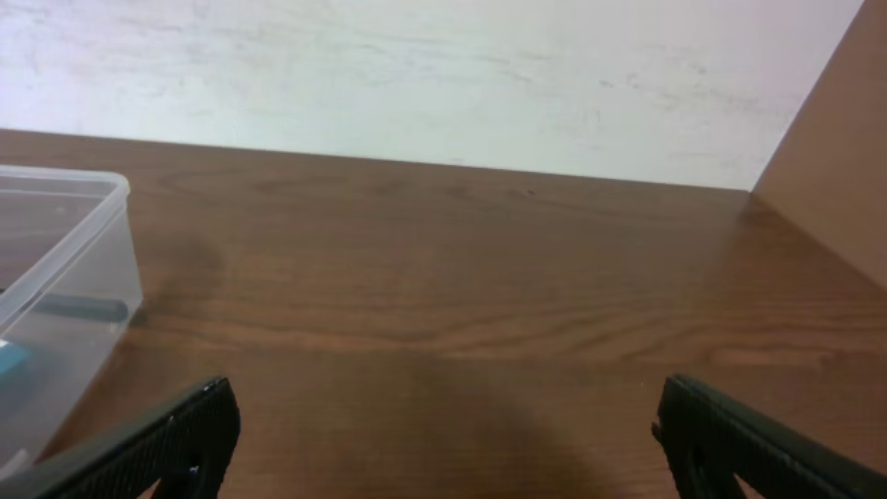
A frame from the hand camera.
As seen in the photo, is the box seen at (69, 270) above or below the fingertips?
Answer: above
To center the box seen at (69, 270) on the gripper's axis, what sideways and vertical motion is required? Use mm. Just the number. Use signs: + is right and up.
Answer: [-196, -38]
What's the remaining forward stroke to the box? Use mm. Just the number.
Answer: 136
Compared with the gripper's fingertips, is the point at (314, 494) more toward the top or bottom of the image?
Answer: bottom
